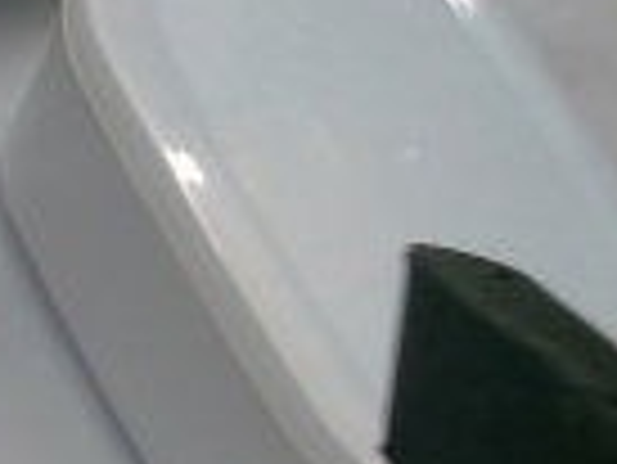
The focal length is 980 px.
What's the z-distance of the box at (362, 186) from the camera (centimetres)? 18.5 cm.
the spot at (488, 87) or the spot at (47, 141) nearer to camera The spot at (47, 141).
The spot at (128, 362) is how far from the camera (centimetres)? 19.2 cm.
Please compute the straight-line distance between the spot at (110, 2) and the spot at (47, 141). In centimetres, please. 3.0 cm.
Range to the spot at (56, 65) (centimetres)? 17.6 cm.
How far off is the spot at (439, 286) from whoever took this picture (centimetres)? 10.3 cm.
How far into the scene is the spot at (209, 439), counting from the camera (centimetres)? 18.2 cm.
